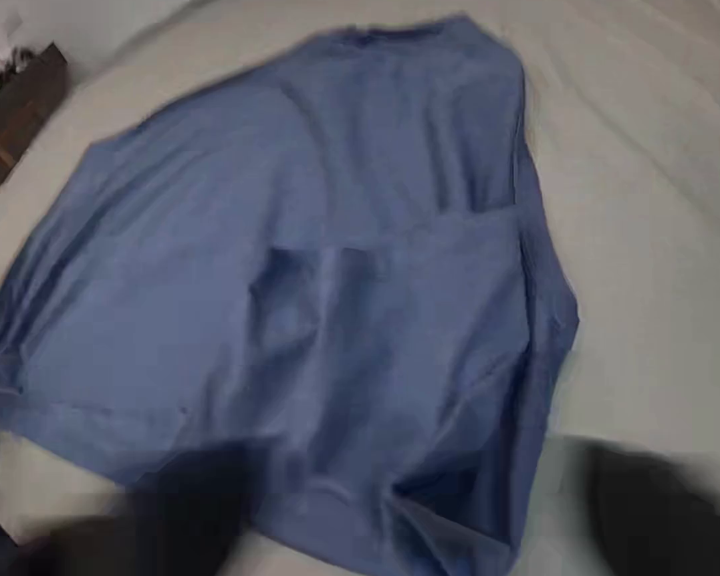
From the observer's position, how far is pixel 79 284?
35.1 cm

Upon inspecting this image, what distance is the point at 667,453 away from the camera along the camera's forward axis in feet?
0.432

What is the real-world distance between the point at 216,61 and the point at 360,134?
0.429m

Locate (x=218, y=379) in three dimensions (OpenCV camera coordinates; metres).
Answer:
(-0.096, 0.061, 0.240)

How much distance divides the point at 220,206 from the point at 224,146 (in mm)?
95

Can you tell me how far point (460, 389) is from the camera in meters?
0.185

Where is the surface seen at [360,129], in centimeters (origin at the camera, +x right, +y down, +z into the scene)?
(-0.2, -13.7, 31.3)

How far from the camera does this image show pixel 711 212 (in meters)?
0.174

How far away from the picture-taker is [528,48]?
314 millimetres

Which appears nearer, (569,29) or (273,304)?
(273,304)

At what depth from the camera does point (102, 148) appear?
53.3cm

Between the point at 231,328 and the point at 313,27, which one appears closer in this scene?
the point at 231,328

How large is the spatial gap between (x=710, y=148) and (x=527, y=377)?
9.52 inches

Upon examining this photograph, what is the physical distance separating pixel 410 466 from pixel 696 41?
1.724 ft

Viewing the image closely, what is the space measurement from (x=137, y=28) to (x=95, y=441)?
1.629 m

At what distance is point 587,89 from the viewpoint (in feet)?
0.850

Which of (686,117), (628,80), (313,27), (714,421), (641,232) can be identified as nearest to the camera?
(714,421)

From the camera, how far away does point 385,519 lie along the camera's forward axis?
16.3 centimetres

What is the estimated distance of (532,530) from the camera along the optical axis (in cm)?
14.5

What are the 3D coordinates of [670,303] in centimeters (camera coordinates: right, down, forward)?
(17.1, 1.0, 16.3)

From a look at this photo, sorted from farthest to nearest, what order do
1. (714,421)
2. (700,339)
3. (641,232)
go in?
(641,232)
(700,339)
(714,421)

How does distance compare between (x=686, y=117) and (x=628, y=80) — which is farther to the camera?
(x=628, y=80)
